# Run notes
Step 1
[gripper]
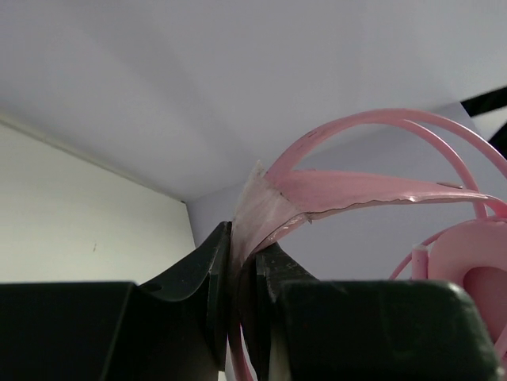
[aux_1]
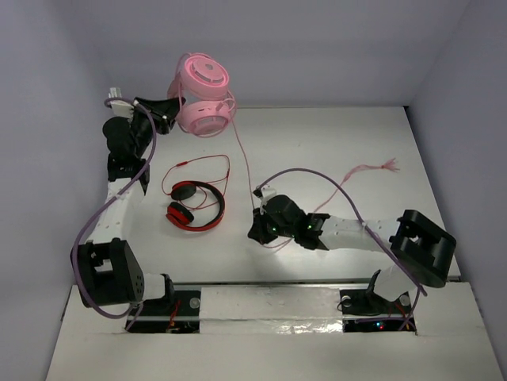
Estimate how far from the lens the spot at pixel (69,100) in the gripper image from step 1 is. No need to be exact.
504 millimeters

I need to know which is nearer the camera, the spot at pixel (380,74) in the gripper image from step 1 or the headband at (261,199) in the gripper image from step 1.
The headband at (261,199) in the gripper image from step 1

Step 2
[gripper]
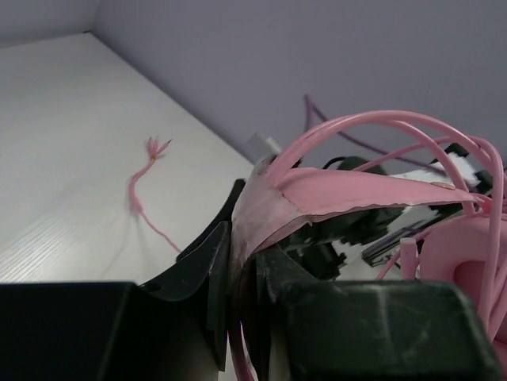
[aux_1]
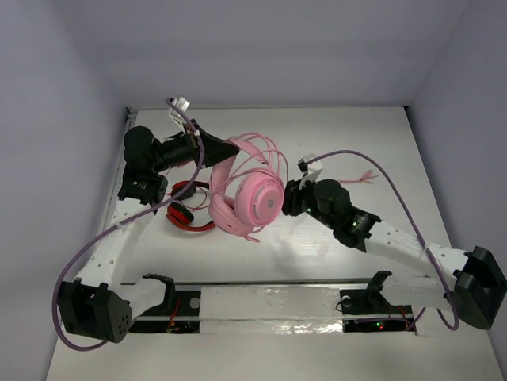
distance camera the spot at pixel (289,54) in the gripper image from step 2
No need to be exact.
745 millimeters

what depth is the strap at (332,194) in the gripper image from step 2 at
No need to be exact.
132 millimeters

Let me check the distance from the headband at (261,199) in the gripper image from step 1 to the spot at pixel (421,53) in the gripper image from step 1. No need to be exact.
700 millimeters

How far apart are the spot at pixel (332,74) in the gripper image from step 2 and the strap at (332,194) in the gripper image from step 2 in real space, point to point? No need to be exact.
690 millimeters

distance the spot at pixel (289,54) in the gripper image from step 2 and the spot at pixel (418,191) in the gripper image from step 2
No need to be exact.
681 millimeters

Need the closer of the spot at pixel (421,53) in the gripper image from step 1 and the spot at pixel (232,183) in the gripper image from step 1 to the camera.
The spot at pixel (421,53) in the gripper image from step 1

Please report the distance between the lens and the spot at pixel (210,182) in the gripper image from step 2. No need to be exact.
742 millimeters

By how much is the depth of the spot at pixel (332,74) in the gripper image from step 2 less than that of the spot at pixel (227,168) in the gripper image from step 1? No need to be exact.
186 millimeters

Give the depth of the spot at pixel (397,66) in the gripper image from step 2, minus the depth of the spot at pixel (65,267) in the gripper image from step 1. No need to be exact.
189 millimeters

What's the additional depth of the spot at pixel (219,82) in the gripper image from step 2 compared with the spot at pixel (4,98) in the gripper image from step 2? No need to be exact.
285 millimeters

